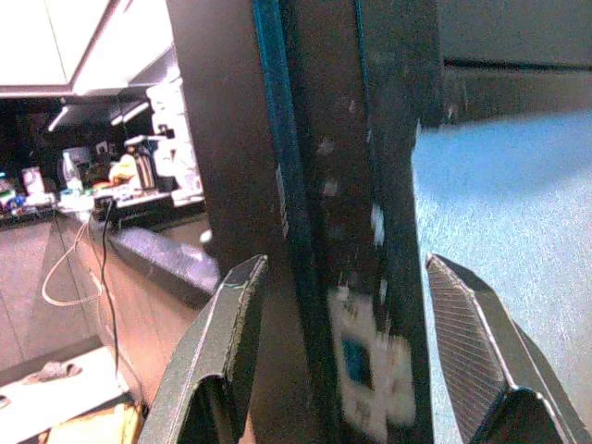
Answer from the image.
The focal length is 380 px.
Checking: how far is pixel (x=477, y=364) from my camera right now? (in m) 0.076 m.
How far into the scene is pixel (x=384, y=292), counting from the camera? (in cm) 14.8 cm.
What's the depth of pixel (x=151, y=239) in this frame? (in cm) 78.4 cm.
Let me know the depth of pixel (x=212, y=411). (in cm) 6.9 cm.
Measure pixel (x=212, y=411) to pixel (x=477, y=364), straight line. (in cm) 5.3 cm.
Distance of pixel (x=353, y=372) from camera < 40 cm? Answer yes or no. Yes.
